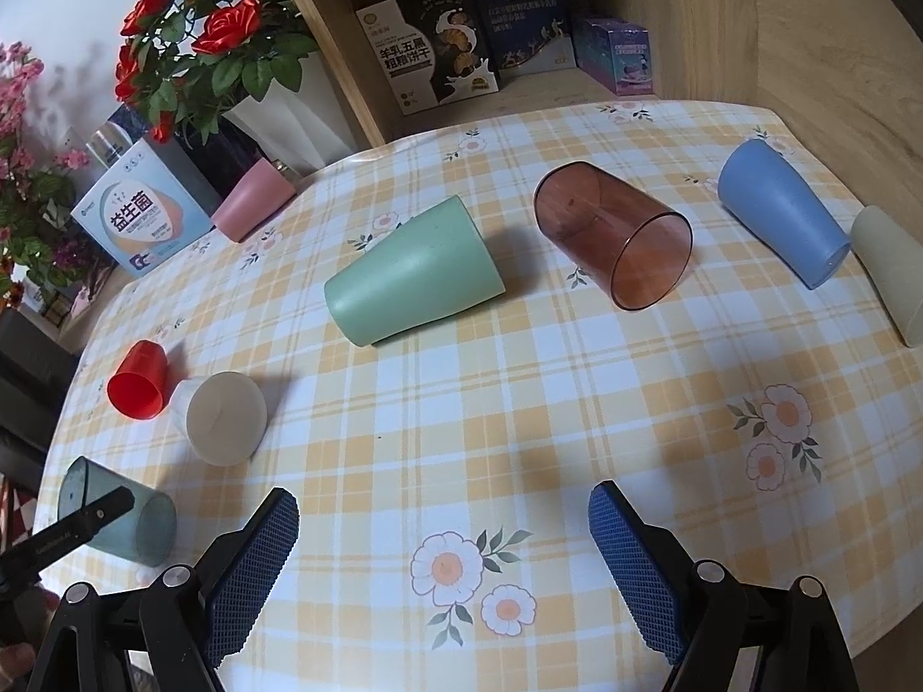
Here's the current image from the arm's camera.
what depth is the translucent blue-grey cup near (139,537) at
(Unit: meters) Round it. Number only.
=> 0.23
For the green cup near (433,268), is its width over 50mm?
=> Yes
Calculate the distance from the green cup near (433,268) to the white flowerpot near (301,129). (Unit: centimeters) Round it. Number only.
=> 36
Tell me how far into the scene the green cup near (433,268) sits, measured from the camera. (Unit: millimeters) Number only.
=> 226
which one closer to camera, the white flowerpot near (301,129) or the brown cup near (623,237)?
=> brown cup
